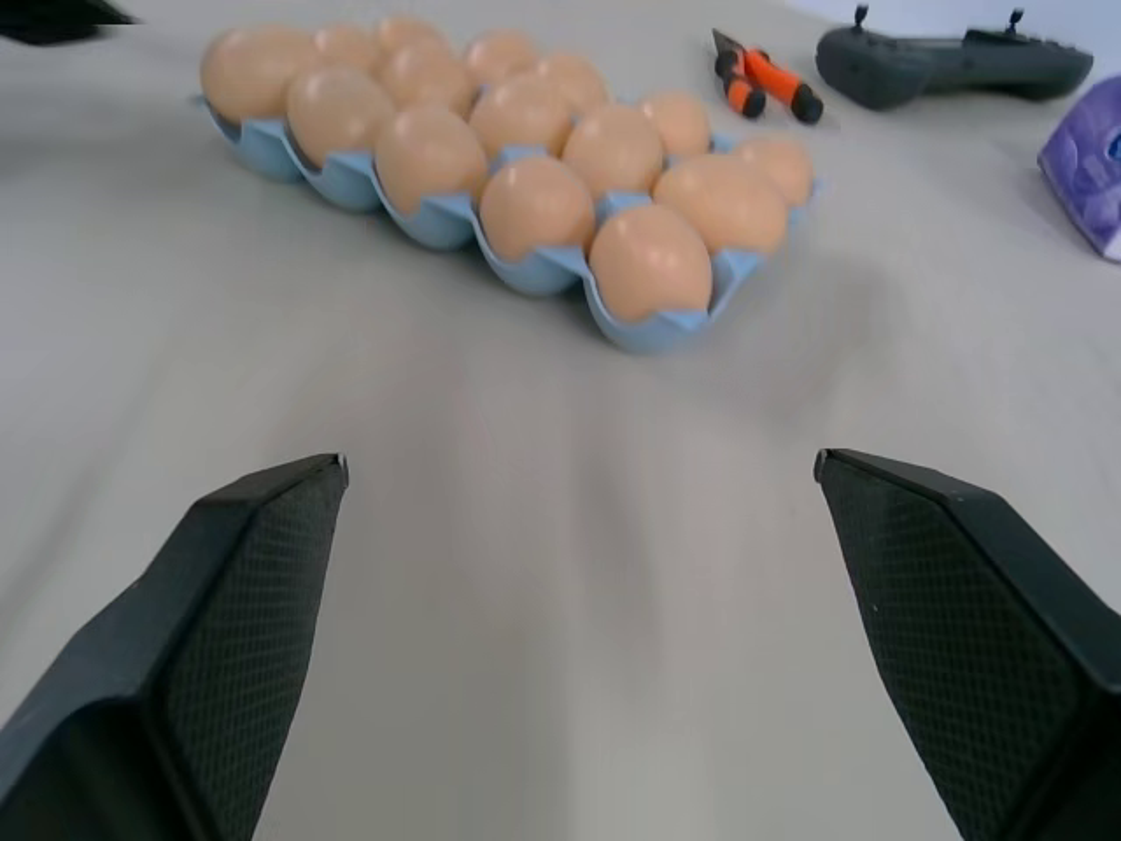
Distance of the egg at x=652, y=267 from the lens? 227mm
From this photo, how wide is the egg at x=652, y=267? 39mm
